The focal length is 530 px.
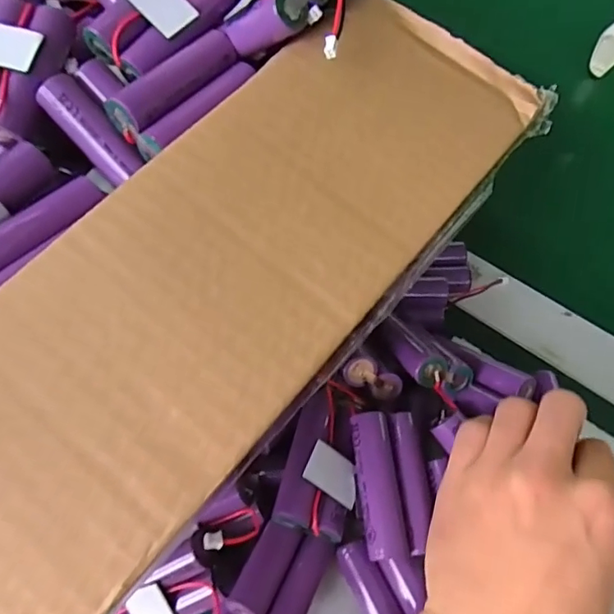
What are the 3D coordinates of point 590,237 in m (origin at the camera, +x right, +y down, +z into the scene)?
(0.254, -0.062, 0.470)

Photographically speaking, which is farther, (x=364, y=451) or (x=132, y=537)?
(x=364, y=451)

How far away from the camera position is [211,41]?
0.793 feet

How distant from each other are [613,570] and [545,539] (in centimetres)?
2.5

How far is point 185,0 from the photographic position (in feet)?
0.80

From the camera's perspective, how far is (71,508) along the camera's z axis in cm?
15.4

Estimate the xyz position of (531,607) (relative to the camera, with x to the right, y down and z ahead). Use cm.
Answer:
(8.0, 10.7, 18.7)

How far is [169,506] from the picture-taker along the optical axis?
0.515 ft

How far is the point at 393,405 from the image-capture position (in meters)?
0.29

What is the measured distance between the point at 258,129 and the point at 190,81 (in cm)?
5.0

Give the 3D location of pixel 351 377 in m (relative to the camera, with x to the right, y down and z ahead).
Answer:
(0.023, 0.036, 0.269)

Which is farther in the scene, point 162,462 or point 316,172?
point 316,172

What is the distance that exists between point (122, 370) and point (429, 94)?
0.556 feet

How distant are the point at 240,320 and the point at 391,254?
61 millimetres

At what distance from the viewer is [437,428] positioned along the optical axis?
0.26m

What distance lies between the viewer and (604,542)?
193 mm

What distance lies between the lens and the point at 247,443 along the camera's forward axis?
166 millimetres

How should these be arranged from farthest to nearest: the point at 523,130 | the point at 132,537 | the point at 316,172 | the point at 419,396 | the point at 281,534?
the point at 419,396 → the point at 281,534 → the point at 523,130 → the point at 316,172 → the point at 132,537

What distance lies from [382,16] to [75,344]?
0.20 m

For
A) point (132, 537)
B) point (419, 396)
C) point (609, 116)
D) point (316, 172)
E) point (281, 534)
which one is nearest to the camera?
point (132, 537)

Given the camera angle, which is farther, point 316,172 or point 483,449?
point 483,449

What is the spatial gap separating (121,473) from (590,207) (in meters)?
0.46

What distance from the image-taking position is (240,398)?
16.9cm
